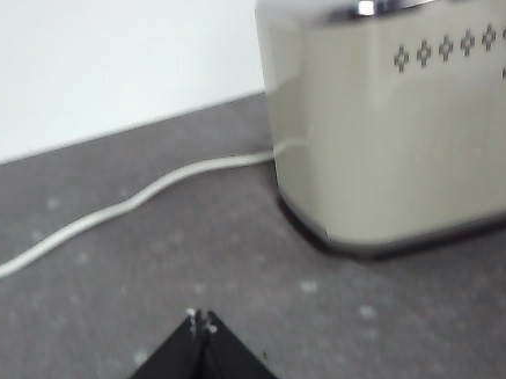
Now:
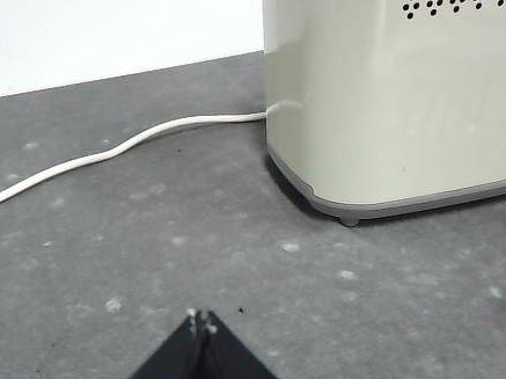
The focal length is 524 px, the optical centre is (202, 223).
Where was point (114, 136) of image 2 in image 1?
[131, 187]
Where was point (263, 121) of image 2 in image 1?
[272, 162]
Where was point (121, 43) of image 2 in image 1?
[131, 96]
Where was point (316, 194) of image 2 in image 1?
[329, 231]
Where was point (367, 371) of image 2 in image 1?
out of view
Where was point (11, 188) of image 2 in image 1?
[36, 246]
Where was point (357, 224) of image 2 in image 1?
[373, 259]
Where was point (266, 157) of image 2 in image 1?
[278, 198]
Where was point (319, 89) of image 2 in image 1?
[321, 136]
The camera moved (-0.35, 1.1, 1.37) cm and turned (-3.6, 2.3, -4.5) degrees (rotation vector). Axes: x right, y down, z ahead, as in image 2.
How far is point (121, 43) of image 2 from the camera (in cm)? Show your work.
Same point in image 1: (131, 96)
Lens distortion: small
Corrected for the turn = (131, 96) rotated by (3.6, -2.3, 4.5) degrees = (120, 54)
Disparity in y = 54 - 43 = 11 px
Pixels from centre = 54 - 223 = -169 px
Depth = (focal length × move down - pixels from centre × move ahead) / disparity = (524 × 1.1 - (-169) × 1.37) / 11 = (576.4 - (-231.53)) / 11 = 807.93 / 11 = 73.4 cm
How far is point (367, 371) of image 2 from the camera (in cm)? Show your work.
Same point in image 1: out of view, so can't triangulate
Depth ≈ 26.6 cm
